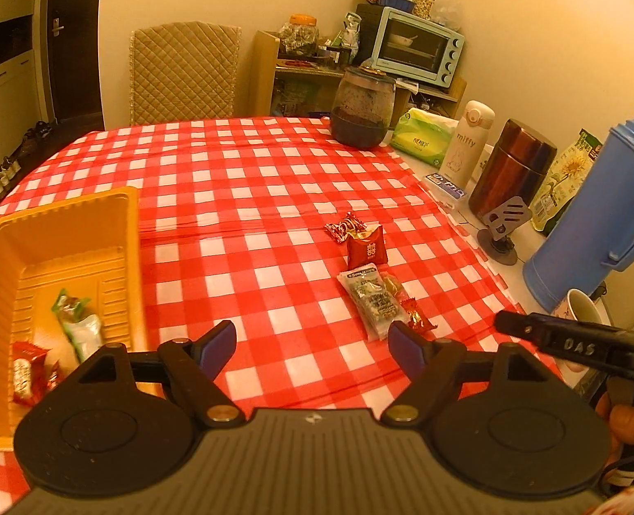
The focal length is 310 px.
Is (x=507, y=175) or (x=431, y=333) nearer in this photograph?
(x=431, y=333)

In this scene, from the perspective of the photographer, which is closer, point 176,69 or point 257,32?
point 176,69

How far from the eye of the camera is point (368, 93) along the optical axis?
536 millimetres

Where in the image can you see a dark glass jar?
(362, 108)

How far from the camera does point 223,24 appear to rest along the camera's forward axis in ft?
3.28

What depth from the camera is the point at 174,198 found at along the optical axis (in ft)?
1.31

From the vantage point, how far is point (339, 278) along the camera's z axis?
13.41 inches

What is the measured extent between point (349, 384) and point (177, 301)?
0.19 meters

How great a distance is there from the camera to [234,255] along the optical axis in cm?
34.8

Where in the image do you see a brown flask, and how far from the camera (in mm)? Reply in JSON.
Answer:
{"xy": [511, 168], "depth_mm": 442}

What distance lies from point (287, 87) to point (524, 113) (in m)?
1.07

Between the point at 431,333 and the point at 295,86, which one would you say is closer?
the point at 431,333

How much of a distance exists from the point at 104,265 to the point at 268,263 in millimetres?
201

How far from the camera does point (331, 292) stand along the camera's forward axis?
0.34 m

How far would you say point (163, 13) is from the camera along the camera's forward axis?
2.839 ft

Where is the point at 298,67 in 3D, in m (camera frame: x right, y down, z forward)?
(-0.067, -0.691, 0.961)

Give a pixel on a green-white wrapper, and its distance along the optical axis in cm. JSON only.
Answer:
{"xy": [76, 321], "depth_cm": 23.0}

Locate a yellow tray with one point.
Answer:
(124, 246)

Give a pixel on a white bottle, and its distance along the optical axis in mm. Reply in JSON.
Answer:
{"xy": [464, 143], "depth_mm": 518}

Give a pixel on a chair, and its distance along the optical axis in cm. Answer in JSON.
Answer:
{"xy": [183, 75], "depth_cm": 94.3}

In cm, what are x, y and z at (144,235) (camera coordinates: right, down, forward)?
(-21.6, -2.7, 33.9)

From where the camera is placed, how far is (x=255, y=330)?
0.943ft

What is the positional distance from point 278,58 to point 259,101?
20.0 centimetres
